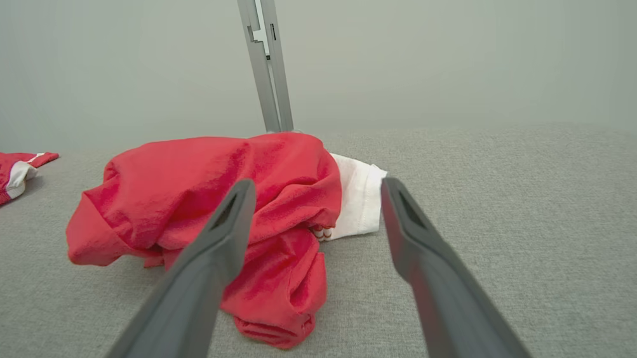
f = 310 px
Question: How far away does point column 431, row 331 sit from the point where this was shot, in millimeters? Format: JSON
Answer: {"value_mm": 72}

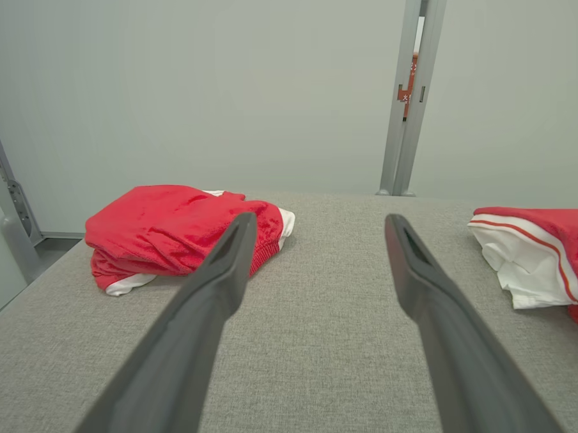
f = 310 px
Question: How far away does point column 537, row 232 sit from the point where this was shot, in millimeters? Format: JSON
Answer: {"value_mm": 253}

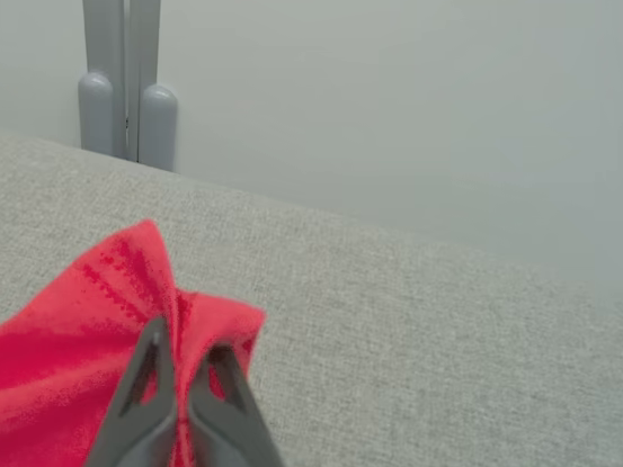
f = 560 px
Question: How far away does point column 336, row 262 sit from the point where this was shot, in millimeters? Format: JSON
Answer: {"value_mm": 270}

